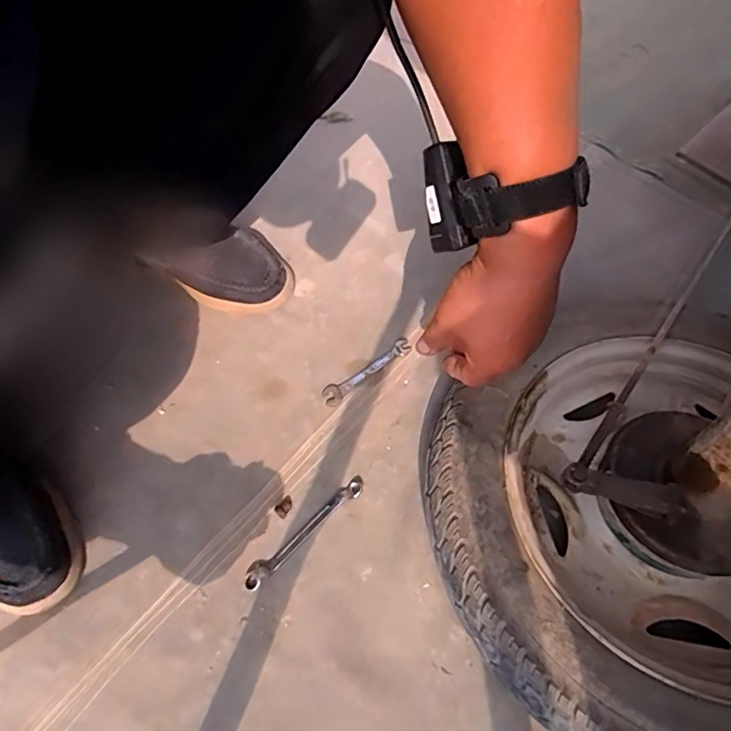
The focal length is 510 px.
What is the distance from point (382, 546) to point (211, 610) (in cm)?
16.8

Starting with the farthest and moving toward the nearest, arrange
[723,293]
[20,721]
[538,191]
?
[723,293] → [20,721] → [538,191]

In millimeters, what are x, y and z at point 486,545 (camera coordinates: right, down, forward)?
(99, 147, 417)

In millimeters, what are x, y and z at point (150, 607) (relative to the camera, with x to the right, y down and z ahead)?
(-197, 221, 467)

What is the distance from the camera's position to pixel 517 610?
0.389m

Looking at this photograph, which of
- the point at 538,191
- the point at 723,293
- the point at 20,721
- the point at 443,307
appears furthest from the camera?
the point at 723,293

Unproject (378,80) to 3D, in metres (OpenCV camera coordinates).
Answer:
(0.020, -0.446, 0.811)

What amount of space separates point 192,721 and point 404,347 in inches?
16.23

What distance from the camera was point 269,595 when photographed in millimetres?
474

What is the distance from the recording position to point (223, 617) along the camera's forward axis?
46.6 cm

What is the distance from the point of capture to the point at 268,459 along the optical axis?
0.535 metres

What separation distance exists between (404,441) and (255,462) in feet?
0.522

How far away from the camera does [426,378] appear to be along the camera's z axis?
584 mm

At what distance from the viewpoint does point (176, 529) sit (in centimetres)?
49.7

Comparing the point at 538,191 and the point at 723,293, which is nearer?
the point at 538,191

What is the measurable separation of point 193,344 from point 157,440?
0.403 feet

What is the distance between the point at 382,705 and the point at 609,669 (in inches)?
7.46

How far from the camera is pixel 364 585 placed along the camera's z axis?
1.586 feet

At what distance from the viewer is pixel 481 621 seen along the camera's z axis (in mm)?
398

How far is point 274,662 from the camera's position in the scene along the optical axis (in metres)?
0.446

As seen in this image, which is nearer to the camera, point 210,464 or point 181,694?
point 181,694

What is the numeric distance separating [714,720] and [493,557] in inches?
6.91

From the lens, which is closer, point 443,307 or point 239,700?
point 443,307
